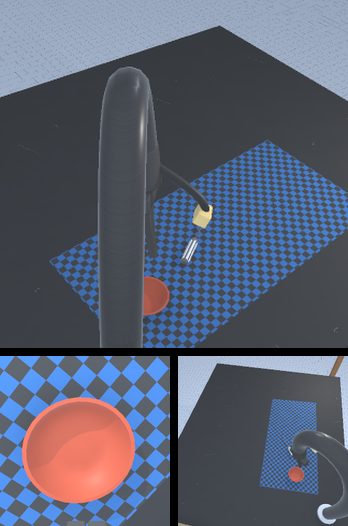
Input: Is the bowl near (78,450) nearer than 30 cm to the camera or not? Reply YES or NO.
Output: YES.
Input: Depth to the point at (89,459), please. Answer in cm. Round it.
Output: About 23 cm.
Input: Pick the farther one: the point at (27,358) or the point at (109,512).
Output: The point at (109,512).
